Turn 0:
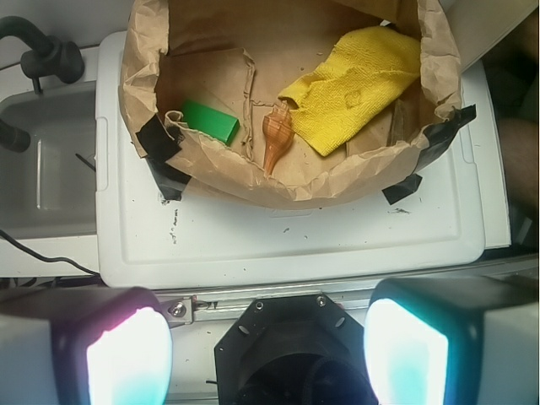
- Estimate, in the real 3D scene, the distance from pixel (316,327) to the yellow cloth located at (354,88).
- 9.4 in.
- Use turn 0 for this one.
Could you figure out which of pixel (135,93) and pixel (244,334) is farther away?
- Pixel (244,334).
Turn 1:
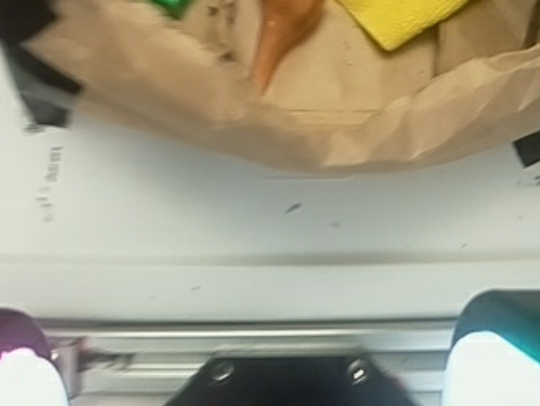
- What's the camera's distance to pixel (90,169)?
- 10.3 in.
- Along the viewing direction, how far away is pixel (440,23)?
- 10.1 in.
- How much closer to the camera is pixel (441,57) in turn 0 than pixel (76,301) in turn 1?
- 2.6 in.
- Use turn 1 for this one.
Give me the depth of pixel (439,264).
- 10.7 in.
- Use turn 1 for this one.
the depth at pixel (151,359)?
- 10.5 in.
